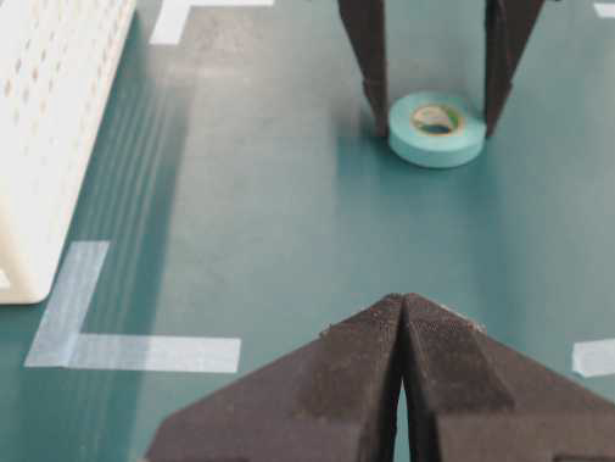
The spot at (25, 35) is 9.3 cm above the table.
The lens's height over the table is 26.0 cm.
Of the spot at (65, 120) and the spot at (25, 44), the spot at (25, 44) is higher.
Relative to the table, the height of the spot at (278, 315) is 0.0 cm.
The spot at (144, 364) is 0.0 cm above the table.
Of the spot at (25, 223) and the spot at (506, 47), the spot at (25, 223) is lower.
